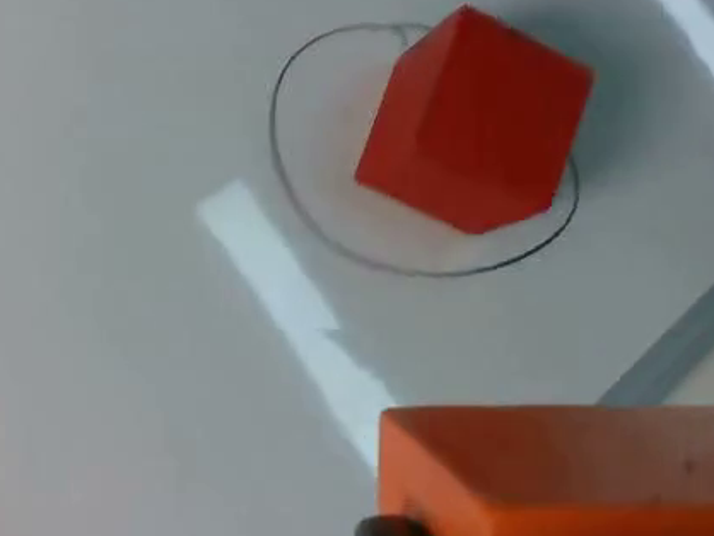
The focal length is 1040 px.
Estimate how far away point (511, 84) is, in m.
0.330
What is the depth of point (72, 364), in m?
0.338
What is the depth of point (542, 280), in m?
0.385
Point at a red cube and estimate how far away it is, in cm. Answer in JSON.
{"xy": [480, 108], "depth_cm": 32.7}
